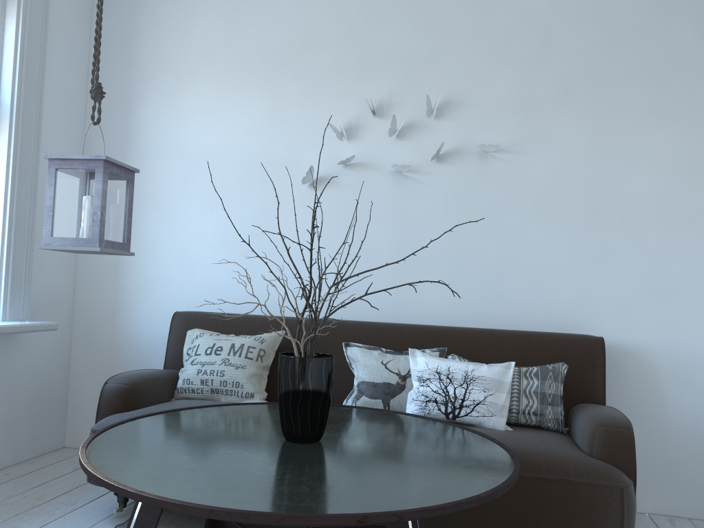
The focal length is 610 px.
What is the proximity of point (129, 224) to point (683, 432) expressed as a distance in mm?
2626

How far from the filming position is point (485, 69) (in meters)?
3.13

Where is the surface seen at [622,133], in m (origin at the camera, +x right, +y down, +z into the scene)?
(1.32, -0.69, 2.98)

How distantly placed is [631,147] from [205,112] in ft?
7.40

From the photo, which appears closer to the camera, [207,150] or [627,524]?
[627,524]

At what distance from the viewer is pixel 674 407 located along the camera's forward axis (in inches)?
113

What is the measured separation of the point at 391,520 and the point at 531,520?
0.96 m

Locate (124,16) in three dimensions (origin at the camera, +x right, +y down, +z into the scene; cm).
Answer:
(-133, -151, 357)

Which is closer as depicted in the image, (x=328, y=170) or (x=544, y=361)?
(x=544, y=361)

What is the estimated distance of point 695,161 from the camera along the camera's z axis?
2906 millimetres

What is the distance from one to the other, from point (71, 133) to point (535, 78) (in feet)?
8.43

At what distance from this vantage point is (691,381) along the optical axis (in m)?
2.87

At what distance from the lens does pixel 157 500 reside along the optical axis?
133 centimetres

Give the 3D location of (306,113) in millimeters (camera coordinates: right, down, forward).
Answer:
(-249, -882, 3317)

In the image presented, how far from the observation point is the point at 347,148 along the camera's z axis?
3261 millimetres

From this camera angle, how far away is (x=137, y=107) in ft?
11.6

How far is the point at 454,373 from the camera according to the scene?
2555mm

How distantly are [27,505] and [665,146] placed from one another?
332 cm

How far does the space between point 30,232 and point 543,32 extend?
2792 millimetres

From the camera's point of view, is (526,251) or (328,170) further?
(328,170)

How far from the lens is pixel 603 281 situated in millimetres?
2970

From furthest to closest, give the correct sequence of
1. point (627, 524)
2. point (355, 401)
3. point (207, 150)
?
1. point (207, 150)
2. point (355, 401)
3. point (627, 524)

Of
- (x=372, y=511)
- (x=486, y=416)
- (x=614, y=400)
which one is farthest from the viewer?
(x=614, y=400)
